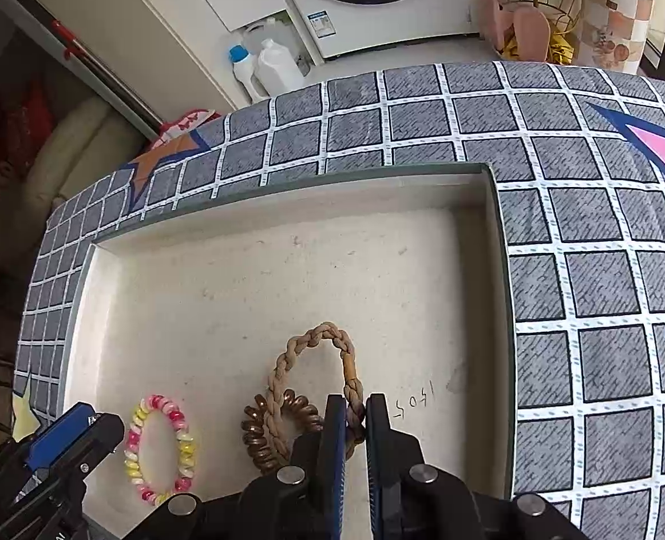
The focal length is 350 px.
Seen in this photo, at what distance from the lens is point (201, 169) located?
0.269 m

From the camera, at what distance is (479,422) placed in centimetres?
13.0

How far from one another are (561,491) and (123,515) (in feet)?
0.908

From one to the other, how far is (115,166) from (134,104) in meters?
0.292

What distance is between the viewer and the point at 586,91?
0.175 metres

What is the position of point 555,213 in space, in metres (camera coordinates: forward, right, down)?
(0.157, 0.115, -0.034)

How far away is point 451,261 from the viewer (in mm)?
165

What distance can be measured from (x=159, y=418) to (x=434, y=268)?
18.6cm

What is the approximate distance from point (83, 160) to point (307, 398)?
3.896 ft

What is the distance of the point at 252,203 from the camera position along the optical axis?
19.3cm

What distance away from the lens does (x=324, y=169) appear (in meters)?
0.221

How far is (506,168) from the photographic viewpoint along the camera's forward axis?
17.7 cm

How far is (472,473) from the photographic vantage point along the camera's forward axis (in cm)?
12.2

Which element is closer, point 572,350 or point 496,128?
point 572,350

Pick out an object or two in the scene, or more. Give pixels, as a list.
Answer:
- braided rope bracelet (305, 354)

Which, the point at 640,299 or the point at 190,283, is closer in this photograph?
the point at 640,299

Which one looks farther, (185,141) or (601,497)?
(185,141)

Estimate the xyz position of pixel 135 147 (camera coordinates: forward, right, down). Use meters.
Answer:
(1.176, -0.773, -0.504)
